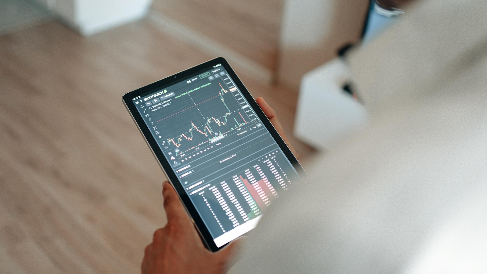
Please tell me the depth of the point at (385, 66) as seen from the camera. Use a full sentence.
The z-distance from the camera to the point at (385, 66) is 42.3 centimetres.
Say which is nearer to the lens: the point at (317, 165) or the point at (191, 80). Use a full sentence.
Of the point at (317, 165) and the point at (191, 80), nearest the camera position is the point at (317, 165).
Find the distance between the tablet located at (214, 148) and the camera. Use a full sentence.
Measured from the camera, the tablet located at (214, 148) is 83.6 centimetres away.
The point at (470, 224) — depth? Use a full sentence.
The point at (470, 224) appears at a camera distance of 39.9 centimetres.
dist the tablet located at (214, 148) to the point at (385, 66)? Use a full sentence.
Between the tablet located at (214, 148) and the point at (385, 66), the distance is 43.6 centimetres.
